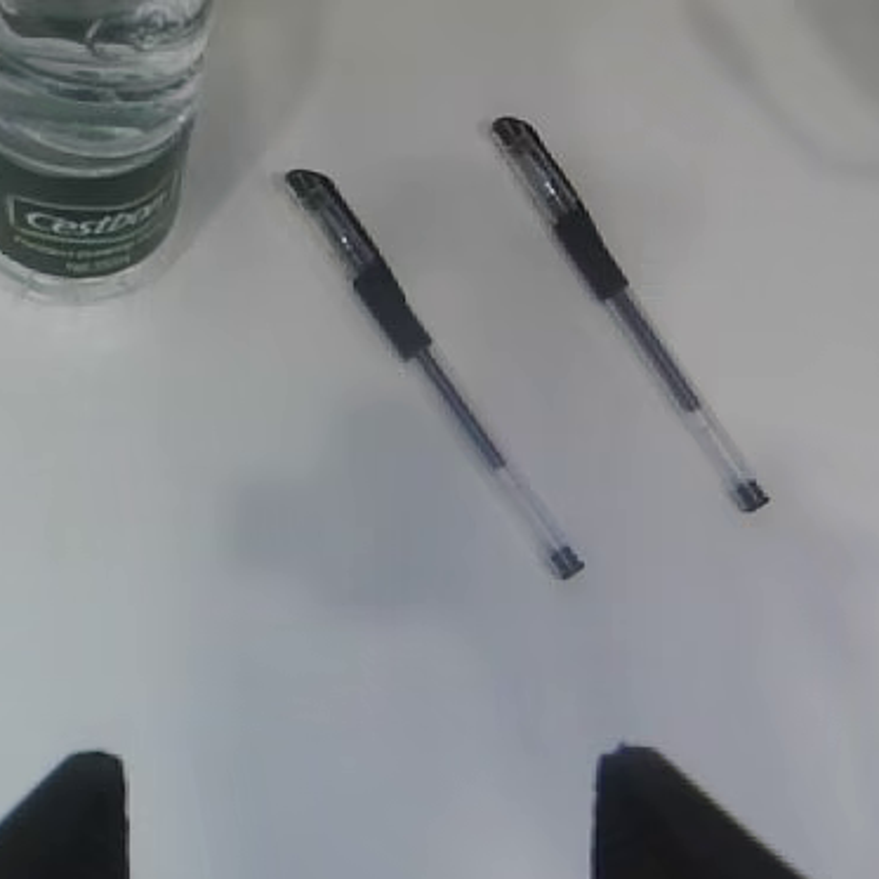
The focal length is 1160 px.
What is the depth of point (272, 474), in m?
0.339
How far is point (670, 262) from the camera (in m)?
0.385
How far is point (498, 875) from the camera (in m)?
0.327
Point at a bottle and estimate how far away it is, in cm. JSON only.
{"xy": [71, 95], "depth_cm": 24.2}
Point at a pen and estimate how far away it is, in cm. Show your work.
Location: (375, 283)
Endpoints: (300, 169), (567, 577)
Apparent size = √((567 − 300)² + (577 − 169)²) = 488 px
Actual size ≈ 15.0 cm
Depth = focal length × actual size / apparent size = 1160 × 15.0 / 488 = 35.7 cm
